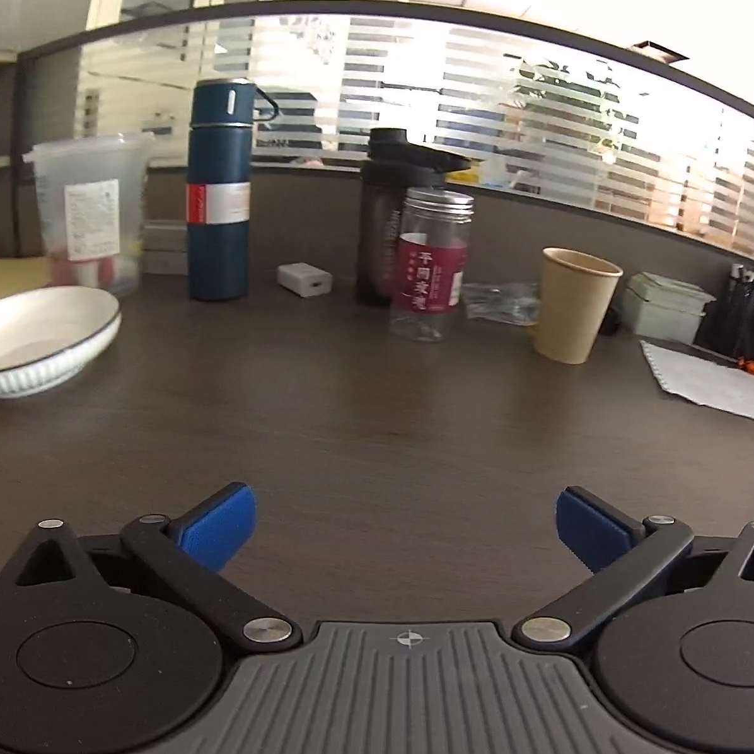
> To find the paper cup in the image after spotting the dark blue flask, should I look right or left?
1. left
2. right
2
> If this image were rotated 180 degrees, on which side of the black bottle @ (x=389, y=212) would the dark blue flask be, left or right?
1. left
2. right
2
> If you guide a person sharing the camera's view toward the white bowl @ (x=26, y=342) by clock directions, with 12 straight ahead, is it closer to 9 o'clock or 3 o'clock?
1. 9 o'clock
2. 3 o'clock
1
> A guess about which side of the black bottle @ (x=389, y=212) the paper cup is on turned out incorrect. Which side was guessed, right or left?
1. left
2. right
1
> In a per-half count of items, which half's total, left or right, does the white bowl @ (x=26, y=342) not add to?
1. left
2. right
2
